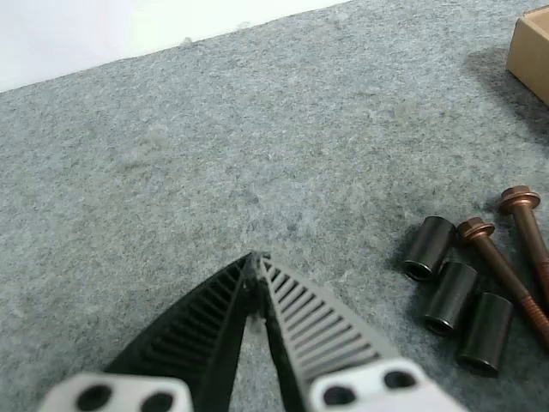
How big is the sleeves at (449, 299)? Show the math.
Physical size ≈ 3.6 cm
Endpoints: (436, 330), (465, 263)
Size in the image = sqrt((465 - 436)^2 + (330 - 263)^2) = 73 px
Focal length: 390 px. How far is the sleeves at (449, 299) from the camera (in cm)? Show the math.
Distance = focal length * physical size / size in the image = 390 * 3.6 / 73 = 19.2 cm
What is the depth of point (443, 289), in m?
0.191
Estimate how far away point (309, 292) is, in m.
0.109
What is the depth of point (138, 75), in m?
0.402
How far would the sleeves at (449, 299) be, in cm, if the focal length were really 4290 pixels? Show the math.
Distance = focal length * physical size / size in the image = 4290 * 3.6 / 73 = 211.6 cm
